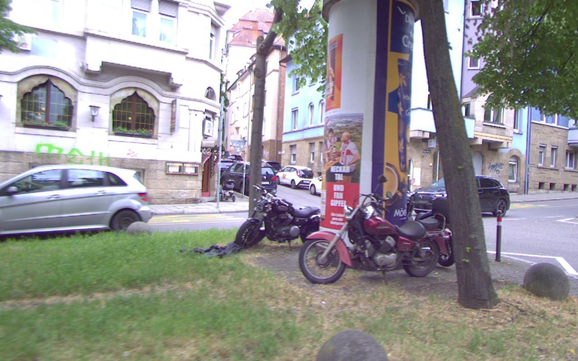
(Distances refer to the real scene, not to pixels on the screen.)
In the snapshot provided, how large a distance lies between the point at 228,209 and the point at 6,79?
886cm

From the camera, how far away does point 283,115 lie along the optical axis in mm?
38201

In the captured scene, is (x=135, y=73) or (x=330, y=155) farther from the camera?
(x=135, y=73)

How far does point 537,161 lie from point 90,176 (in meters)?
32.2

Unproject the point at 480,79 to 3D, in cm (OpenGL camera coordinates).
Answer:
(272, 138, -586)

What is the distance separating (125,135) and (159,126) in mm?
1358

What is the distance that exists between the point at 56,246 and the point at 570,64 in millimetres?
7613

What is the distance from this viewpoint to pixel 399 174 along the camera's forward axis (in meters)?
6.24

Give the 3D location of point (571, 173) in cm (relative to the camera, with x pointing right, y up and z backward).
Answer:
(2332, 56, -3381)

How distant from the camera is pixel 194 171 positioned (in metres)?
18.1

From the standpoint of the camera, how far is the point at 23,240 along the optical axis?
7.17 metres

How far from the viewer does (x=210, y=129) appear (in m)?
19.6

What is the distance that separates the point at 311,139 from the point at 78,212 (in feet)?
83.8

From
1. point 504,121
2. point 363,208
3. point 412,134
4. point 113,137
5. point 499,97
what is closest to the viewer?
point 363,208

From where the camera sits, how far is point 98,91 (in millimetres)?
16237

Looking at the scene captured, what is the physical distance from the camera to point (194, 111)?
1813cm

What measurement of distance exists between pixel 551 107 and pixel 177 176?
48.4ft

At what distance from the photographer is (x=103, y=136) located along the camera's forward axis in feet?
53.8

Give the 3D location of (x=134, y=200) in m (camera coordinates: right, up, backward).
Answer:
(-3.60, -0.45, -9.81)

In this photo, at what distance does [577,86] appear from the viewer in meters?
5.29

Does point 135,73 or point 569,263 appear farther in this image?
point 135,73

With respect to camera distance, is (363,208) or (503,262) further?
(503,262)

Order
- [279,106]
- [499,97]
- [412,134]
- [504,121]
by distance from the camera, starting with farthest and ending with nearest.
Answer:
[279,106] → [504,121] → [412,134] → [499,97]
